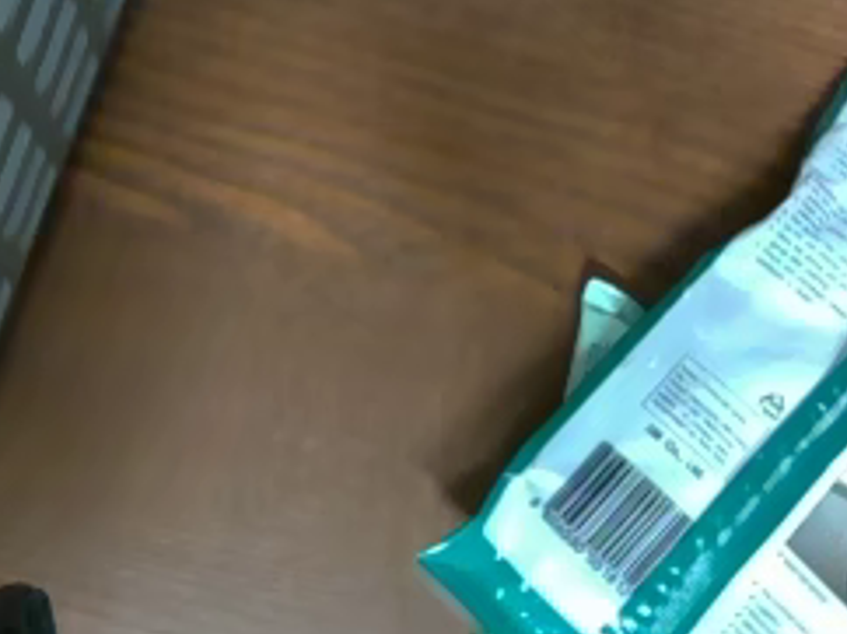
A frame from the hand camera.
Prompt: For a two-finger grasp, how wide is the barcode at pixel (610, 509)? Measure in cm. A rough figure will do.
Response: 4 cm wide.

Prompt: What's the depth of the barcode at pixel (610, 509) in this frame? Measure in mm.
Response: 339 mm or so.

